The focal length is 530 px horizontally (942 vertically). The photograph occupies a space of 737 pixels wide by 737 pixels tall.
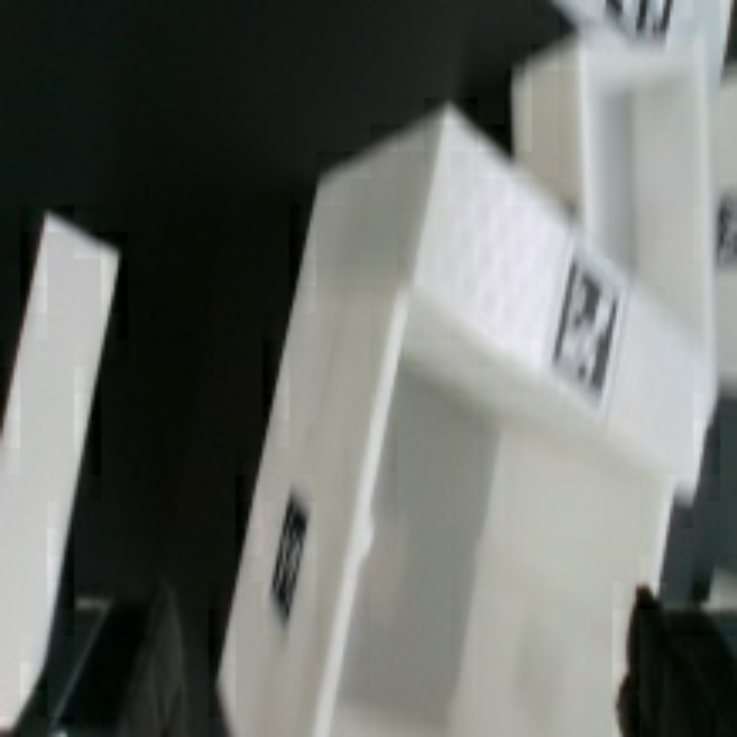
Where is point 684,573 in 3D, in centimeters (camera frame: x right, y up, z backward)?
(19.2, -7.0, -32.1)

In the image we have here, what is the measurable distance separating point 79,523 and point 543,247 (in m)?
0.16

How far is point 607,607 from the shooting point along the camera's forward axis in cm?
20.2

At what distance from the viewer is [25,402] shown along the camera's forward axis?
0.15 metres

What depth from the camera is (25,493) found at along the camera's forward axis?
0.505 feet

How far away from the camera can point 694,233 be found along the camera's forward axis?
26.5 centimetres

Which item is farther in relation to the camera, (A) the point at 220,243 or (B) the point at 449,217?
(A) the point at 220,243

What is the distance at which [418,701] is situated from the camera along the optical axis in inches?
9.75

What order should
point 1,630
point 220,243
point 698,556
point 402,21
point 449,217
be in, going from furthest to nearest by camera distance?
1. point 698,556
2. point 402,21
3. point 220,243
4. point 1,630
5. point 449,217

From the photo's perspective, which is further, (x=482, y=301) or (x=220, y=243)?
(x=220, y=243)

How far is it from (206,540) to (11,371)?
0.07 metres

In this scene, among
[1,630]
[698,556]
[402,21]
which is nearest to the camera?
[1,630]

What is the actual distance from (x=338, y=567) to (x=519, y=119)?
0.573 ft

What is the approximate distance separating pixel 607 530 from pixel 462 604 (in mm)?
75

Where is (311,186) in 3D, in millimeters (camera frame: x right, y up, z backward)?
(-23, 42, -218)

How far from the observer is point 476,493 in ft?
0.84

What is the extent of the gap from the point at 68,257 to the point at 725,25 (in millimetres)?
368

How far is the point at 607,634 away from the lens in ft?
0.66

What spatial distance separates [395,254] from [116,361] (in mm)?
110

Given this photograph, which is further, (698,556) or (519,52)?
(698,556)

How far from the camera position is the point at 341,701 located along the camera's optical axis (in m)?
0.23

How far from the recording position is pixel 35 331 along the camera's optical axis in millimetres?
154

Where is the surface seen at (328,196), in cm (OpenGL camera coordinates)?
(-1.6, 3.7, -20.4)
